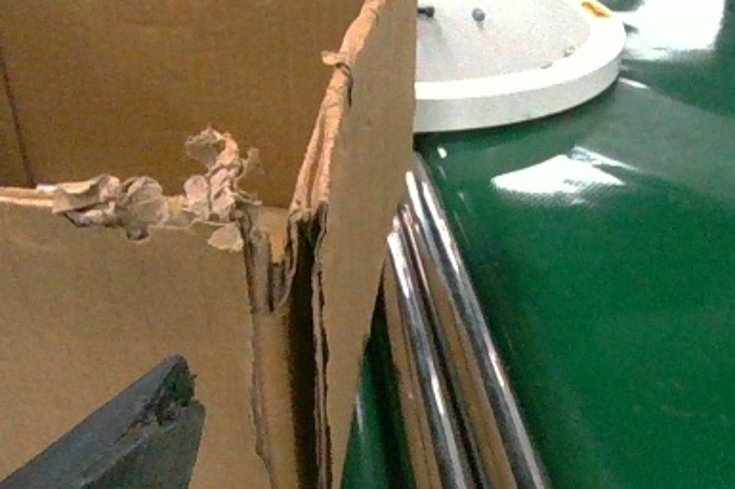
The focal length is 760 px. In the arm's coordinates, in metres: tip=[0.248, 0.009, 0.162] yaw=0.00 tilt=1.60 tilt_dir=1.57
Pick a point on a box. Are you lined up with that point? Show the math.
Box: pixel (71, 216)
Going straight down, the gripper lands: below the image
Offset right in the image ~ -0.097 m
Offset up in the image ~ 0.076 m
Image right, in the arm's axes = (cos(yaw), sin(yaw)) = (cos(0.00), sin(0.00)) = (1.000, 0.000)
Image up, in the arm's axes = (-sin(yaw), cos(yaw)) = (0.000, 1.000)
Move = offset right * image right + offset up * image up = -0.097 * (1.000, 0.000) + 0.076 * (0.000, 1.000) = (-0.097, 0.076) m
Target = tip + move = (0.248, 0.009) + (-0.097, 0.076) = (0.151, 0.085) m
Distance to move = sqrt((-0.097)**2 + 0.076**2) = 0.123 m
Lined up (within 0.02 m)? 0.123 >= 0.02, so no
